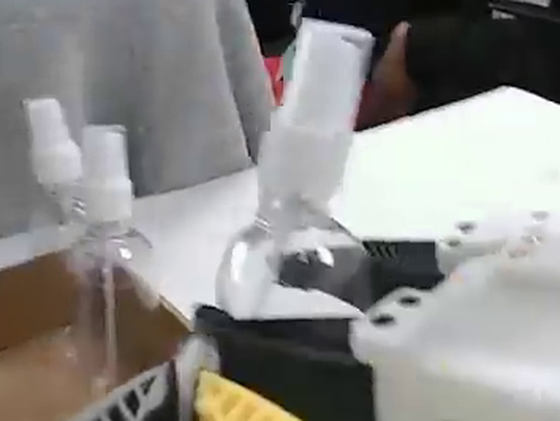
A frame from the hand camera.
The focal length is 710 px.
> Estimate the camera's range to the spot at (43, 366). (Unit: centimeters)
~39.8 cm
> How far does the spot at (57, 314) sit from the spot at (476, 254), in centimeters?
~29.9 cm
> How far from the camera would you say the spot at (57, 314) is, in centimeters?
~41.7 cm
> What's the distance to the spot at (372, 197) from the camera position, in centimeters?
~56.2 cm
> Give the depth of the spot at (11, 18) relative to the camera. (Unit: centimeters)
~47.2 cm
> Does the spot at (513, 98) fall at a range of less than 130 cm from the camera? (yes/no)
yes
